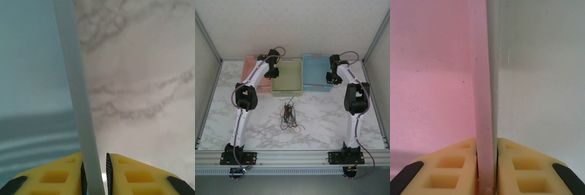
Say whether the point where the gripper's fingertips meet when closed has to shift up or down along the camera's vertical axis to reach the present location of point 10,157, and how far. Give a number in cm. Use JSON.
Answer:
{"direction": "down", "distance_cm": 1.9}

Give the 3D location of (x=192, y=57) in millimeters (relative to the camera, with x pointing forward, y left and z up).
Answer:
(132, -78, 33)

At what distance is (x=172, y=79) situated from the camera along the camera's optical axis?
0.14 meters

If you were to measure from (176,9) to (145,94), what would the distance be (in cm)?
7.1

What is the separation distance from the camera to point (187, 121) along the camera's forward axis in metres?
0.14

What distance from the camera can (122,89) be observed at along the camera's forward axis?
13.7 centimetres

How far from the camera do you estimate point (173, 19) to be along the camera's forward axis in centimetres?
12.7

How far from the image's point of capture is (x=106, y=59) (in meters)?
0.13

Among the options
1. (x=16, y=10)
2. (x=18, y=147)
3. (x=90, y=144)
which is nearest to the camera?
(x=90, y=144)

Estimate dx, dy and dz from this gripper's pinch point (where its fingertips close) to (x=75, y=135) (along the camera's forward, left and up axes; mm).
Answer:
(46, 19, 3)

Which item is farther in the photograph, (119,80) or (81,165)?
(119,80)

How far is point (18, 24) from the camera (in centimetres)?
12.1

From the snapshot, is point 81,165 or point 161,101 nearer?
point 81,165

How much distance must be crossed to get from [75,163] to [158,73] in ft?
0.33

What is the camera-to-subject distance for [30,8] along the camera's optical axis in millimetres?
119

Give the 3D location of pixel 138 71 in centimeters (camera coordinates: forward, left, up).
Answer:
(13.4, -3.4, 2.2)

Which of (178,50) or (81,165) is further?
(178,50)

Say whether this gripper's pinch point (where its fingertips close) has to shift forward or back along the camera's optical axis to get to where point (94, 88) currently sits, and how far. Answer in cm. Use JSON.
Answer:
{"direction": "forward", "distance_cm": 4.3}

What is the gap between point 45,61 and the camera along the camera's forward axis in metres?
0.13

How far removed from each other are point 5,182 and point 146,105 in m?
0.15

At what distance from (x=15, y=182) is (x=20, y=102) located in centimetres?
8.5

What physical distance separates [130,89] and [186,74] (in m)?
0.05

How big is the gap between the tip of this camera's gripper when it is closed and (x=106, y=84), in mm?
64

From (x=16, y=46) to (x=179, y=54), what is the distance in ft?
0.43

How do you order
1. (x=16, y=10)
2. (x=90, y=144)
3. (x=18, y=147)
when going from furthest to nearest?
(x=18, y=147) → (x=16, y=10) → (x=90, y=144)

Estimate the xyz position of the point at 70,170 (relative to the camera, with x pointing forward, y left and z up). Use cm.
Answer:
(6.9, 1.2, -3.2)

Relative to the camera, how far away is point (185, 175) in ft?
0.50
